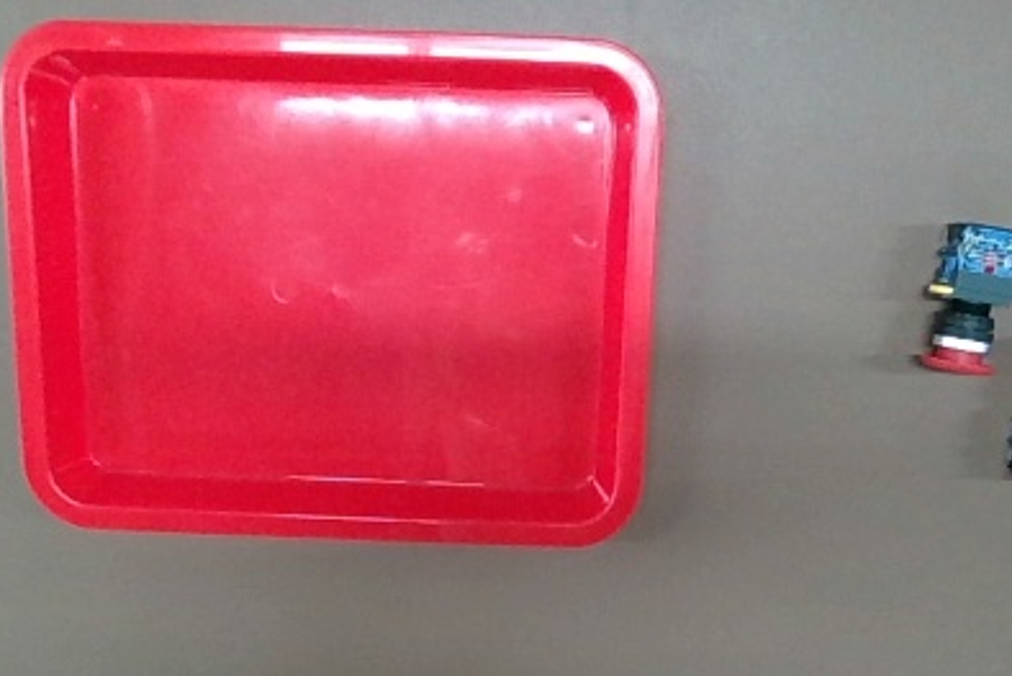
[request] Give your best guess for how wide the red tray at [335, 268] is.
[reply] The red tray at [335, 268] measures 330 mm across.
